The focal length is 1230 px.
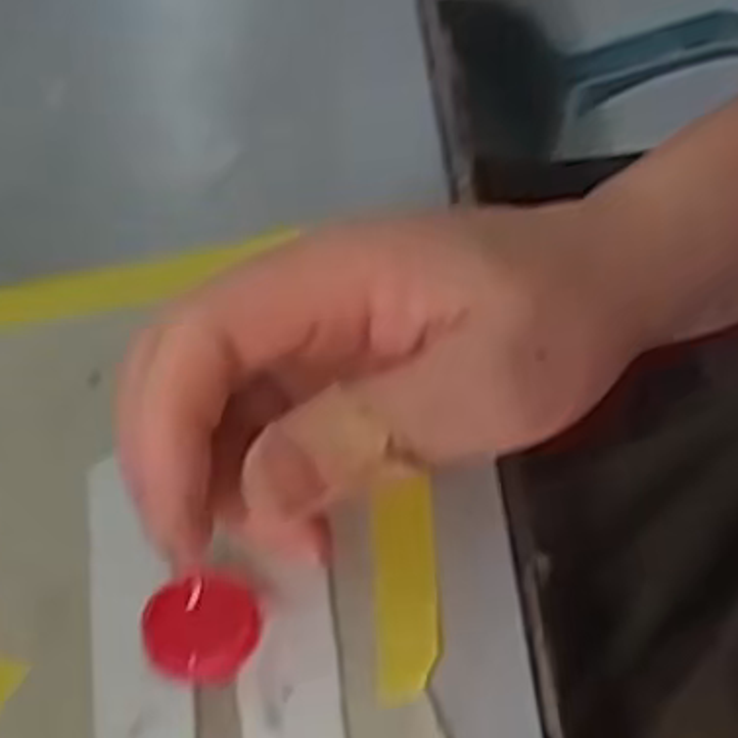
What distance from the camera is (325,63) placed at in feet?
1.403

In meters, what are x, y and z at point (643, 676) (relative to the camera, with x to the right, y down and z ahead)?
(0.092, 0.103, 0.401)

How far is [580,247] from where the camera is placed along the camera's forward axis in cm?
29.0

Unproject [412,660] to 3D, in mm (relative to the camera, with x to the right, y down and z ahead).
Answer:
(10, 70, 289)

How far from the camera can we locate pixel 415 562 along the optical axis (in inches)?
11.84

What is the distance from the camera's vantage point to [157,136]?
1.378 feet

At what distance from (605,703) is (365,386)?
0.648 ft

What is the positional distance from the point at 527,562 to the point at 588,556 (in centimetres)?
12.0

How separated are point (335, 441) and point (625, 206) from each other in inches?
4.24

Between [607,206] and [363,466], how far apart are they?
103 millimetres

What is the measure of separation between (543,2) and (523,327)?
72.7 centimetres

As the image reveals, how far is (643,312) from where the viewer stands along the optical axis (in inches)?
11.59

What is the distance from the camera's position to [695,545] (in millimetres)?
423

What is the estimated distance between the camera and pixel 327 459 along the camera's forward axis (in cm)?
24.6

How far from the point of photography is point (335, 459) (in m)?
0.247

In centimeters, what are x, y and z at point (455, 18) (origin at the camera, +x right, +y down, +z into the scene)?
(5.2, -20.7, 75.7)

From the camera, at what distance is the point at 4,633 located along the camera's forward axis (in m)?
0.303
